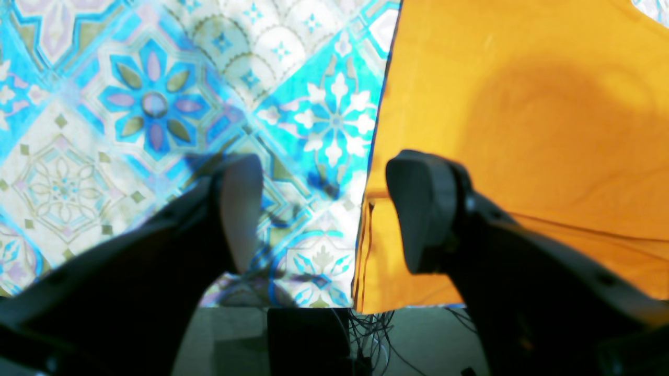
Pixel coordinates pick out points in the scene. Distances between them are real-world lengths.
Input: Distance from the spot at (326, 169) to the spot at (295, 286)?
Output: 4.0in
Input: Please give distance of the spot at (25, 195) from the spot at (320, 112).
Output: 8.5in
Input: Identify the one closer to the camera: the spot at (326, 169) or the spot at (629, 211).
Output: the spot at (326, 169)
